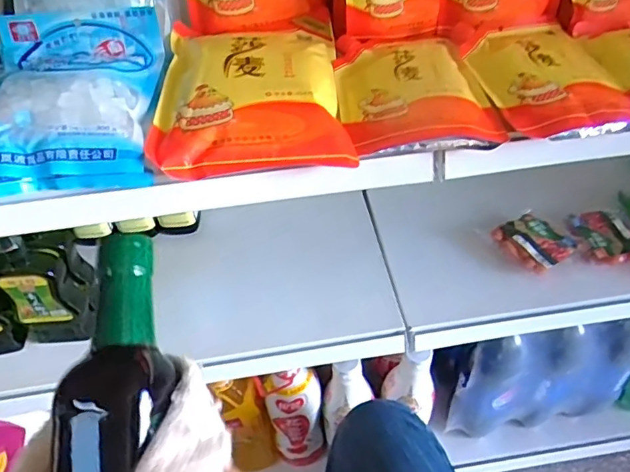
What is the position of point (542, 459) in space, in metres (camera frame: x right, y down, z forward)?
(0.482, 0.475, 1.084)

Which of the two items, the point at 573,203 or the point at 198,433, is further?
the point at 573,203

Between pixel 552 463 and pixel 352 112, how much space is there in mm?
964

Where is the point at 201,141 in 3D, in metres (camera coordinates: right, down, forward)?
(-0.097, -0.082, 0.447)

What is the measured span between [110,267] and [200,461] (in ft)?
0.41

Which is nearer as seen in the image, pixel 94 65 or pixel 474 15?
pixel 94 65

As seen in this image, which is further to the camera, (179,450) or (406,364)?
(406,364)

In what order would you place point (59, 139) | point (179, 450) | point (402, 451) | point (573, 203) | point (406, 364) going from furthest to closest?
point (573, 203) → point (406, 364) → point (402, 451) → point (59, 139) → point (179, 450)

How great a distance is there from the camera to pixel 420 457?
0.58 meters

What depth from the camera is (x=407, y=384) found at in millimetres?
820

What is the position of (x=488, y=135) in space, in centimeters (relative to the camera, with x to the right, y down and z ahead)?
(15.7, -9.1, 46.4)

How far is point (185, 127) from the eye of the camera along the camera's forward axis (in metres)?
0.46

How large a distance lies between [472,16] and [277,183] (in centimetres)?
37.0

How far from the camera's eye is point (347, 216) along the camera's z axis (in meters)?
0.87

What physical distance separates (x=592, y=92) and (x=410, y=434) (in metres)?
0.43

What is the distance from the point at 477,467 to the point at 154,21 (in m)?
1.04

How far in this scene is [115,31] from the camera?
0.53 m

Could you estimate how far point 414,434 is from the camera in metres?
0.63

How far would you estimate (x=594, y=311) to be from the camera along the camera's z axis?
0.79m

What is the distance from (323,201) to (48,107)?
492 mm

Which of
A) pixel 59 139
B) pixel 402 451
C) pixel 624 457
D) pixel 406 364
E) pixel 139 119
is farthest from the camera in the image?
pixel 624 457

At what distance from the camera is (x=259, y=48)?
552 mm

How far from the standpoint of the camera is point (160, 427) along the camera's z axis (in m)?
0.27
